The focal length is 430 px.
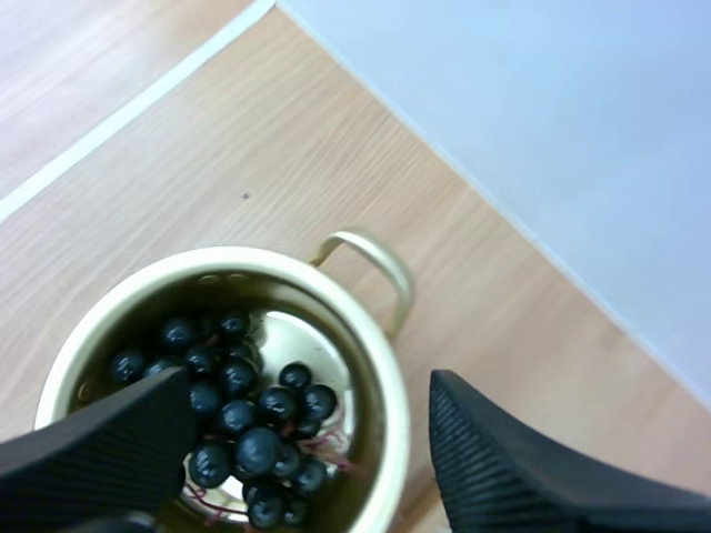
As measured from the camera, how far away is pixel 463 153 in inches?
10.92

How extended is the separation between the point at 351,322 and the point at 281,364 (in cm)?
8.5

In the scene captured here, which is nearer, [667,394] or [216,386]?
[216,386]

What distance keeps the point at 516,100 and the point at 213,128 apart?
20.0cm

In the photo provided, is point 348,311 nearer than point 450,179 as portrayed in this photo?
Yes

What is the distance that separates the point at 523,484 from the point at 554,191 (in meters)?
0.205

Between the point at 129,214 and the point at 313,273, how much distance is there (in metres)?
0.159

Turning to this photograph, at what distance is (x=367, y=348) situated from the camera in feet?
0.650

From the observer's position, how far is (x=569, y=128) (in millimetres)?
193

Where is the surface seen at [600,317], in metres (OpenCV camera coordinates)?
(0.156, 0.030, 0.276)

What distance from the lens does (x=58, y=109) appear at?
0.299m

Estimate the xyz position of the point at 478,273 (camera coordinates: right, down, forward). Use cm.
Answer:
(7.8, 0.2, 28.1)

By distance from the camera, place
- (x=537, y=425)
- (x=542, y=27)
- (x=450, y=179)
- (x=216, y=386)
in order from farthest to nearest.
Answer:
(x=450, y=179) → (x=537, y=425) → (x=216, y=386) → (x=542, y=27)

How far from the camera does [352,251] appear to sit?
28.3 centimetres

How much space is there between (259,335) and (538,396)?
17.7 cm

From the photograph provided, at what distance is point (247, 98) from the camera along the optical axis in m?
0.304

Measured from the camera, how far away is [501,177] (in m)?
0.263

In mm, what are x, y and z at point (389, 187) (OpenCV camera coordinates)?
(21, -57, 293)

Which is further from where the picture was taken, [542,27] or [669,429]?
[669,429]

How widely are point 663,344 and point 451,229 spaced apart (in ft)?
0.473

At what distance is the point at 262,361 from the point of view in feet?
0.866

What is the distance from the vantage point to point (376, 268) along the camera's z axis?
0.281 meters

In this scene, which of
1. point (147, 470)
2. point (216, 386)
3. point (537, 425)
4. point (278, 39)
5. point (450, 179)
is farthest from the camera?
point (278, 39)
